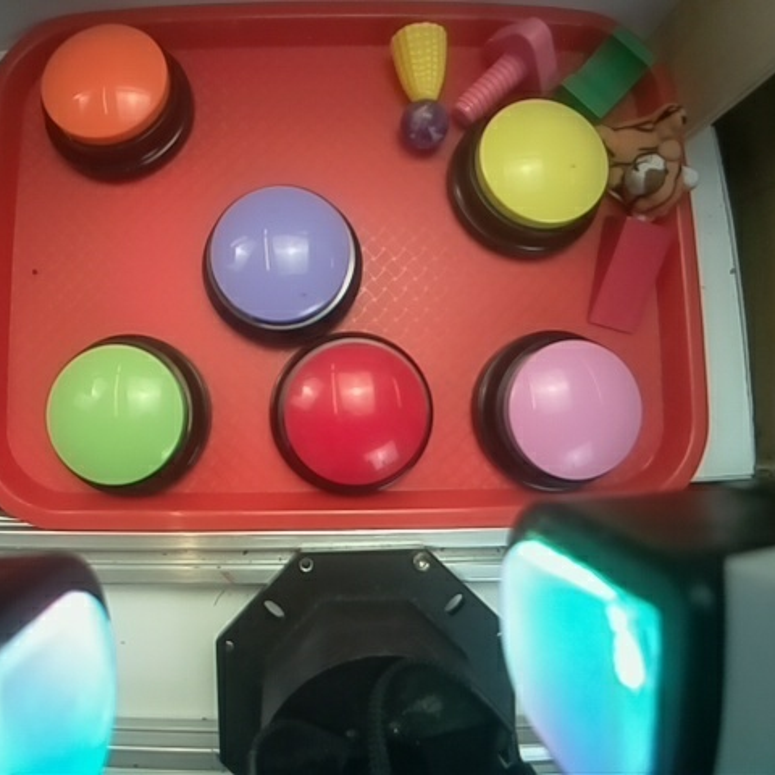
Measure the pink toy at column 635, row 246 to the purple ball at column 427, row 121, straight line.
About 13.7 centimetres, straight-line.
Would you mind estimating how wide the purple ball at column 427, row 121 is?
Best guess: 2.5 centimetres.
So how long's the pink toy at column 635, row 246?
close to 6.2 centimetres
